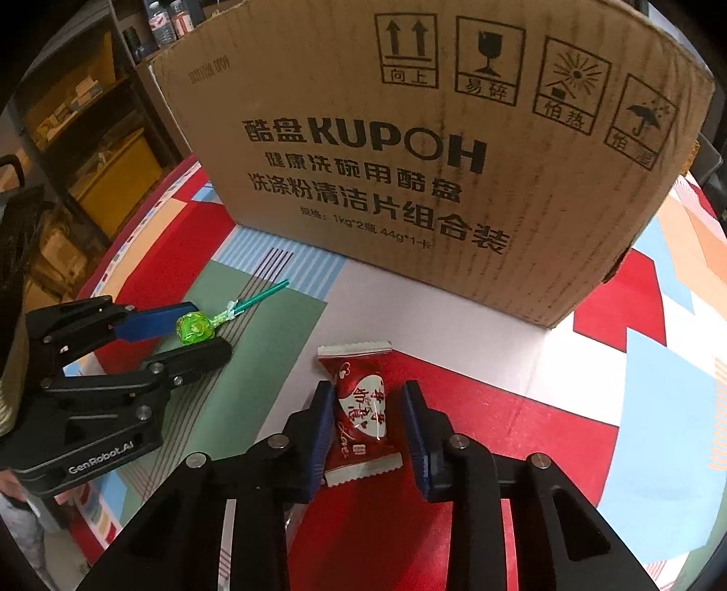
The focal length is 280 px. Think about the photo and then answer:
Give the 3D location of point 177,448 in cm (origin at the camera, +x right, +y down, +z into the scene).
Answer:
(-11.8, 8.4, 12.9)

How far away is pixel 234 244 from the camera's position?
0.196 m

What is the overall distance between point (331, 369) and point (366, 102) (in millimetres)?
114

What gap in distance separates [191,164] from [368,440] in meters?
0.390

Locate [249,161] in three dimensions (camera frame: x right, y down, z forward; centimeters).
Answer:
(-6.2, -7.9, 12.1)

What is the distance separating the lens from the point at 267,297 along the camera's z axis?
169 mm

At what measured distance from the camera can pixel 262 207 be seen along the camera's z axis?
6.25 inches

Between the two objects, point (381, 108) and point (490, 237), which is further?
point (490, 237)

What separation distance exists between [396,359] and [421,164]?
93 mm

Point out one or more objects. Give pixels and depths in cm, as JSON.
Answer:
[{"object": "red heart-print candy packet", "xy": [361, 416], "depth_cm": 11.3}, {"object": "tall KUPOH cardboard box", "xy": [432, 182], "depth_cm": 9.0}]

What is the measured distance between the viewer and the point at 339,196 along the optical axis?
0.120m

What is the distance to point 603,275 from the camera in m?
0.079

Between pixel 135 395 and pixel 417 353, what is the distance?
137 mm

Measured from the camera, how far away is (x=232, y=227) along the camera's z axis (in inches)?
8.11

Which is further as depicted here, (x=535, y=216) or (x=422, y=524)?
(x=422, y=524)

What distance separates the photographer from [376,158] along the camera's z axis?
9.1 cm

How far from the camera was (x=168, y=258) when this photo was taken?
0.203 meters
